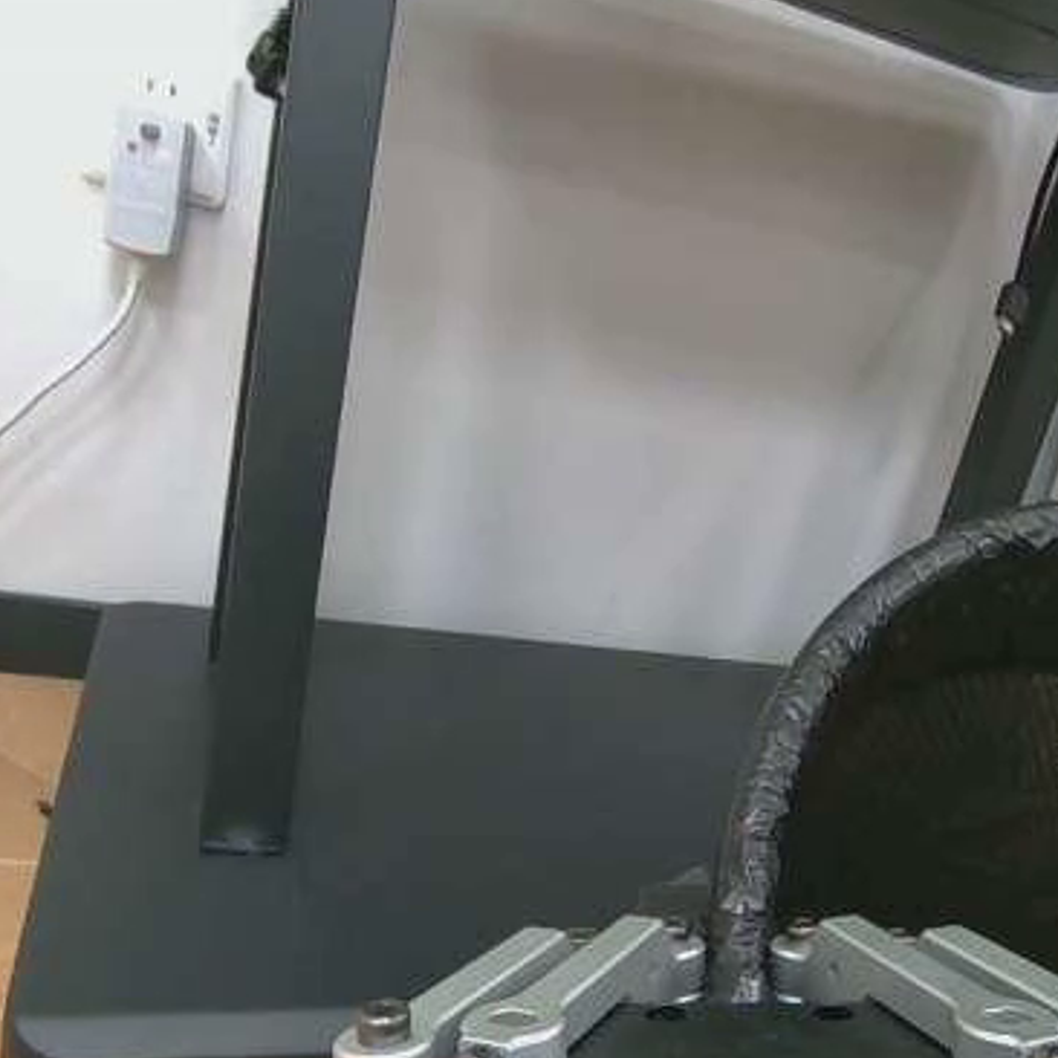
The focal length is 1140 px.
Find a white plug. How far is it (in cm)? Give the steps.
Position in the image: (151, 148)
Edges: (138, 252), (156, 111)
Size in pixels = √((156 − 138)² + (252 − 111)²) = 142 px
Physical size ≈ 8.4 cm
Depth = focal length × physical size / size in pixels = 1140 × 8.4 / 142 = 67.4 cm
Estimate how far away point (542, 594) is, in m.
0.914
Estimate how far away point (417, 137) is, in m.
0.754
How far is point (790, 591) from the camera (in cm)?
98.0
